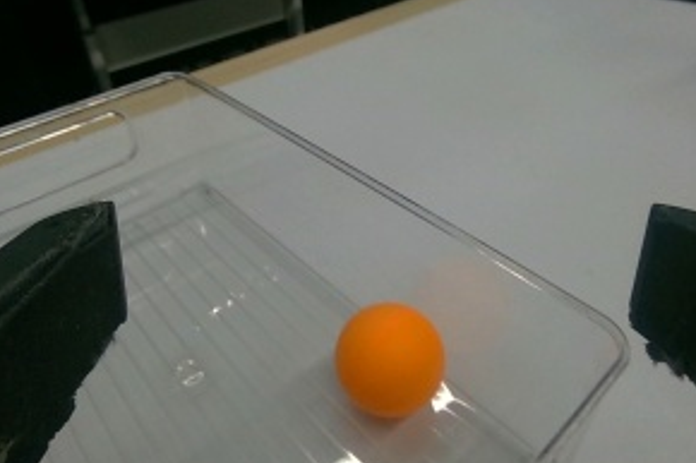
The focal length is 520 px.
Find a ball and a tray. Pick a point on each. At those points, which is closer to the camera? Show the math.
Ball: pixel (390, 361), depth ≈ 18.2 cm
Tray: pixel (303, 145), depth ≈ 22.4 cm
Compare the depths: 18.2 < 22.4
Closer to the camera: ball
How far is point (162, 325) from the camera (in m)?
0.248
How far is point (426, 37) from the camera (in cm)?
52.9
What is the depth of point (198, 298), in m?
0.261
